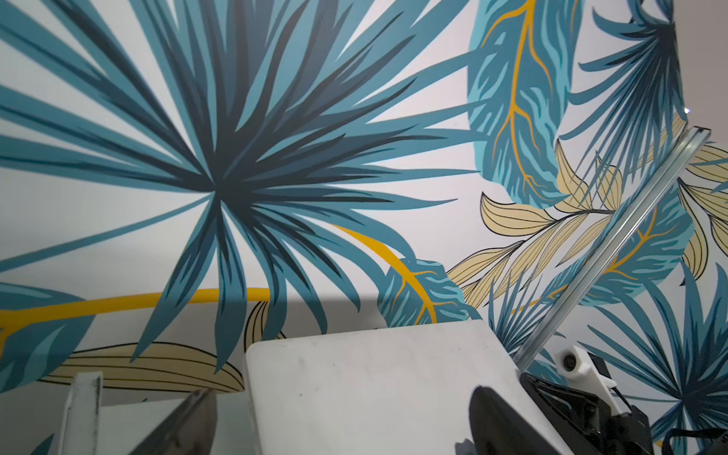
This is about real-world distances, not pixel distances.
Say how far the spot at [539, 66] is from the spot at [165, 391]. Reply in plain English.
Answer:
That's roughly 53.8 centimetres.
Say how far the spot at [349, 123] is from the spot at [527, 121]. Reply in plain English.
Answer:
That's roughly 28.5 centimetres.
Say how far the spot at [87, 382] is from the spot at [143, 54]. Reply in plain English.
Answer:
That's roughly 17.6 centimetres.
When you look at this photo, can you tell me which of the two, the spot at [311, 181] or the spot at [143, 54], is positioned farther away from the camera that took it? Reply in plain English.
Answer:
The spot at [311, 181], I'd say.
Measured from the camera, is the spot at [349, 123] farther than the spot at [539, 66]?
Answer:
No
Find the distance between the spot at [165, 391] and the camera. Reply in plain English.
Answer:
I'd say 29.3 centimetres.
